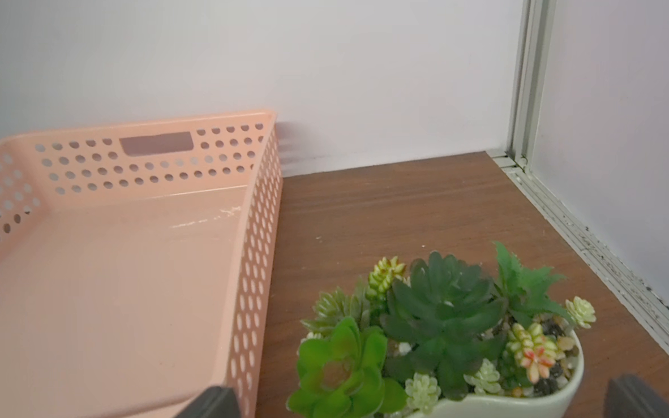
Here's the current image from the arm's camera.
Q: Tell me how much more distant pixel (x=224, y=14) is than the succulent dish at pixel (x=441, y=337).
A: 24.2 cm
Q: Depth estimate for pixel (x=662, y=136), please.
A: 29.4 cm
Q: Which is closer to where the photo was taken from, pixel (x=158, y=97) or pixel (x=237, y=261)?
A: pixel (x=237, y=261)
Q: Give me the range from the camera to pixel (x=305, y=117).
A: 49.0 cm
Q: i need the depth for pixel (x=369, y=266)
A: 35.4 cm
